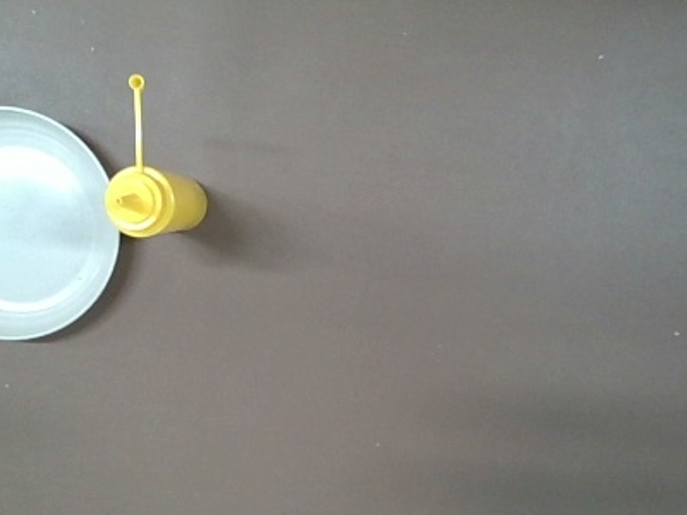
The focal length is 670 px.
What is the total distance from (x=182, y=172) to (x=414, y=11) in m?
0.24

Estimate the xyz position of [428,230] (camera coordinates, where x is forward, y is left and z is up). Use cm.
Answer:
(58.2, -7.2, 2.2)

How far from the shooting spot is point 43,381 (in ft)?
1.90

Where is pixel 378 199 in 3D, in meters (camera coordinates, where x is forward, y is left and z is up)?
(0.579, -0.029, 0.049)

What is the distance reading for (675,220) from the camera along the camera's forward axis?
59.1 centimetres

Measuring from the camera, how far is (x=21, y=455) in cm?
58.2

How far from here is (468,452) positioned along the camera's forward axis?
1.952 ft

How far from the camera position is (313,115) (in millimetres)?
573

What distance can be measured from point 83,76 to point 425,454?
0.45 meters

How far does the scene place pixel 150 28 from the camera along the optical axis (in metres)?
0.56

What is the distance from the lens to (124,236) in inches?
22.52

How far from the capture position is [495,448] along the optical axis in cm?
59.6

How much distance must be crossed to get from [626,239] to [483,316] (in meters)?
0.14

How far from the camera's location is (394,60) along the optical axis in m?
0.57

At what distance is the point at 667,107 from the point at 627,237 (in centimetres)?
11.3

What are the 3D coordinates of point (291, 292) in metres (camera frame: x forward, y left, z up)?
(0.580, 0.046, -0.031)

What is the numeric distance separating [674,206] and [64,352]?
54.8 cm

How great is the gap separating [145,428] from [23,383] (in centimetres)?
11.8
